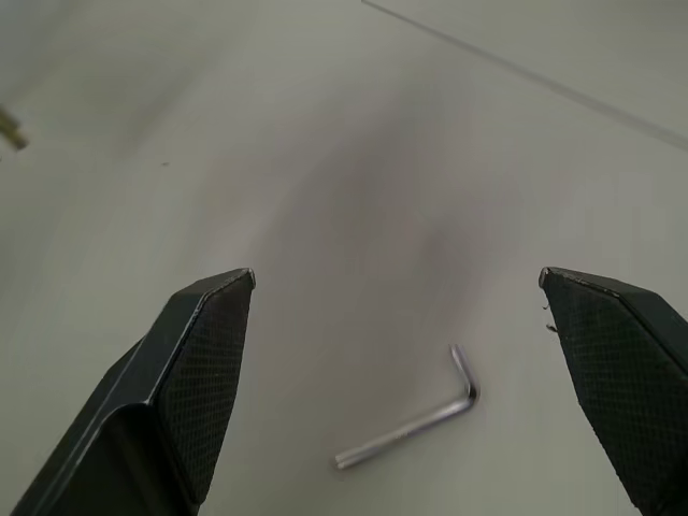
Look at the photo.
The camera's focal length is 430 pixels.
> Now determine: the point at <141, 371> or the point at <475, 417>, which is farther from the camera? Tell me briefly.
The point at <475, 417>.
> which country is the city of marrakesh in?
morocco
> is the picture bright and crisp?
no, it's rather dim and a bit soft, with blurry shadows on the surface.
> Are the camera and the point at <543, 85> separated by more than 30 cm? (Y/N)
N
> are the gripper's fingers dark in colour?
yes, both of the gripper's fingers are black.
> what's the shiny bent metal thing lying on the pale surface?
it looks like an l-shaped hex key.
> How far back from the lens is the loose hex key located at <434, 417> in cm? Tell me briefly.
Looks like 16.7 cm.
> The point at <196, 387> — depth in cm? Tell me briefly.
6.8 cm, roughly.
